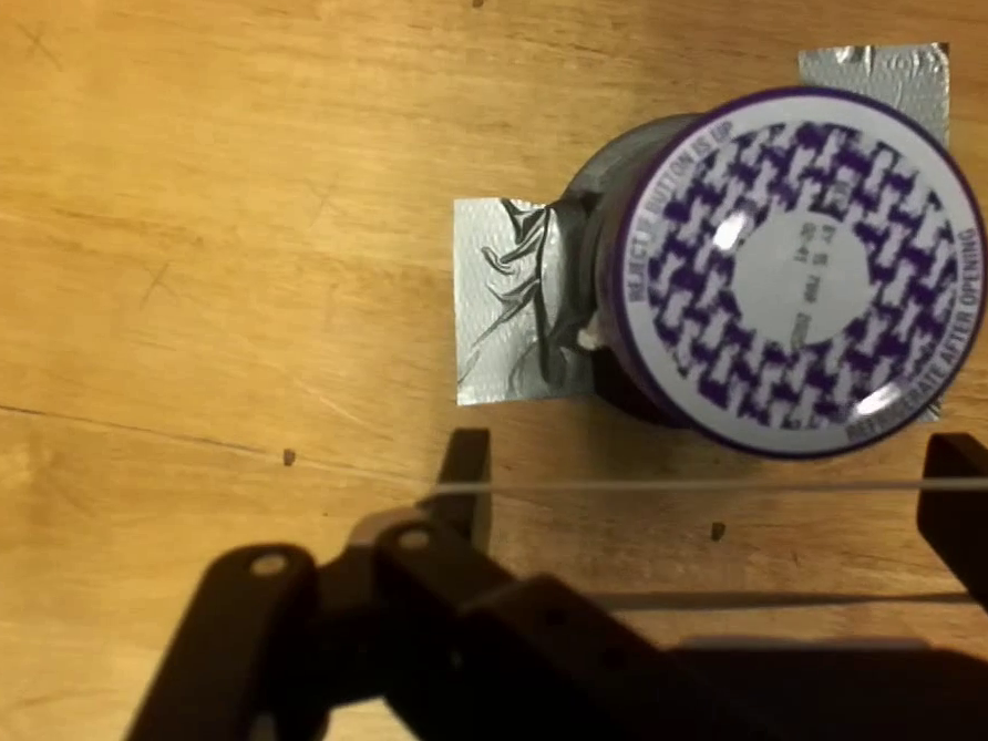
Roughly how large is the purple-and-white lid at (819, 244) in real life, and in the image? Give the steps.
True size ≈ 6.4 cm
Opposite edges: (700, 428), (903, 116)
Apparent size = √((903 − 700)² + (428 − 116)²) = 372 px
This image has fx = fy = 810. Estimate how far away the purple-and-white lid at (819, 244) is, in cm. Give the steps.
Depth = focal length × true size / apparent size = 810 × 6.4 / 372 = 13.9 cm
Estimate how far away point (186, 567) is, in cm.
28.9
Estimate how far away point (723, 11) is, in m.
0.267
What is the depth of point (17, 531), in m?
0.289
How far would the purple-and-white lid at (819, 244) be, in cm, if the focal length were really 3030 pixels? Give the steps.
Depth = focal length × true size / apparent size = 3030 × 6.4 / 372 = 52.1 cm
